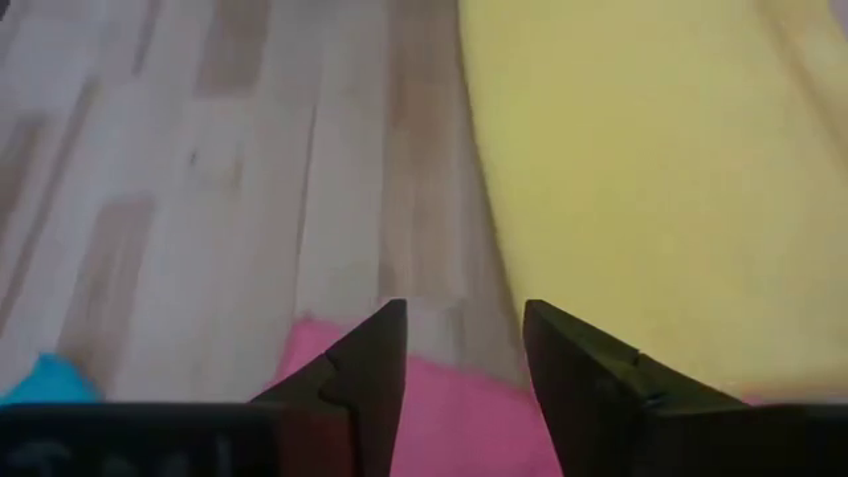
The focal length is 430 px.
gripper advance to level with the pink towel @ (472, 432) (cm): 4.9
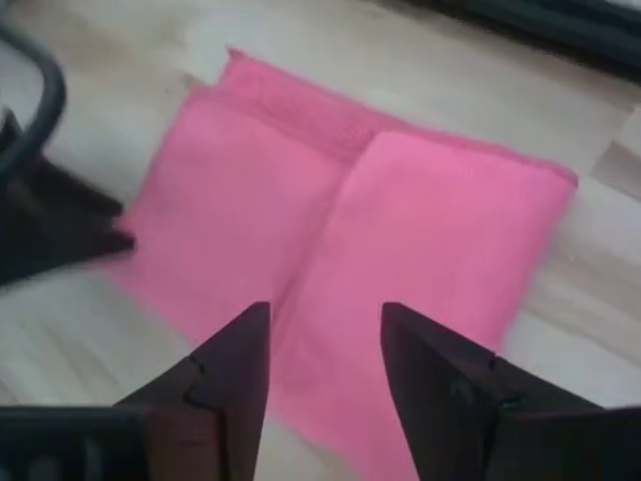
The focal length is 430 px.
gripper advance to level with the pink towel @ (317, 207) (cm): 13.1
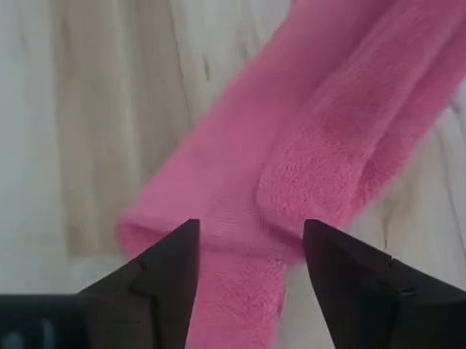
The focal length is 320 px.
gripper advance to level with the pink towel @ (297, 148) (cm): 6.9
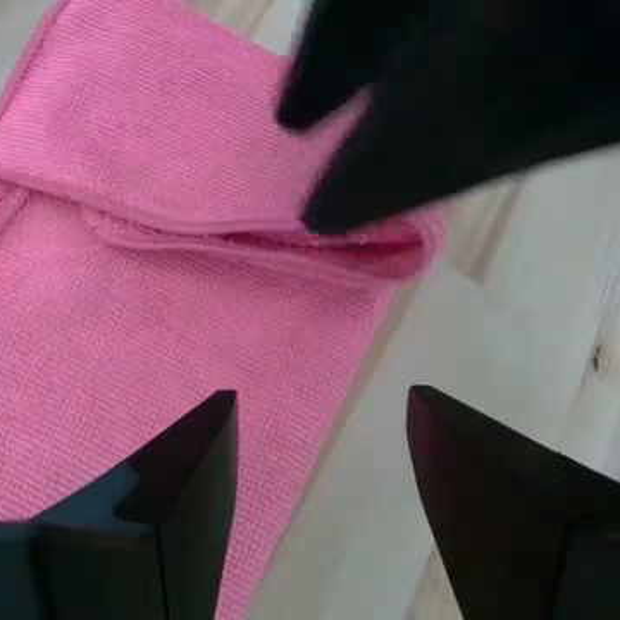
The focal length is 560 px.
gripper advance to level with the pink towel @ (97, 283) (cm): 8.3
